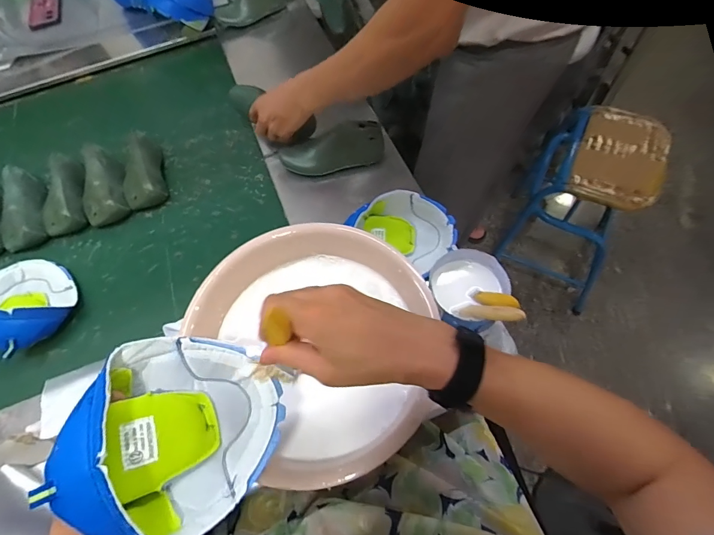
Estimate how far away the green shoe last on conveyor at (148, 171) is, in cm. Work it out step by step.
Edges: (136, 132), (149, 208)
Real size ≈ 15.4 cm
Apparent size = √((149 - 136)² + (208 - 132)²) = 77 px
Focal length ≈ 390 px
Distance = focal length · real size / apparent size = 390 · 15.4 / 77 = 78.0 cm
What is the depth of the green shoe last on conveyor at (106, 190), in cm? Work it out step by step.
Edges: (93, 143), (107, 225)
Real size ≈ 16.6 cm
Apparent size = √((107 - 93)² + (225 - 143)²) = 83 px
Distance = focal length · real size / apparent size = 390 · 16.6 / 83 = 78.0 cm
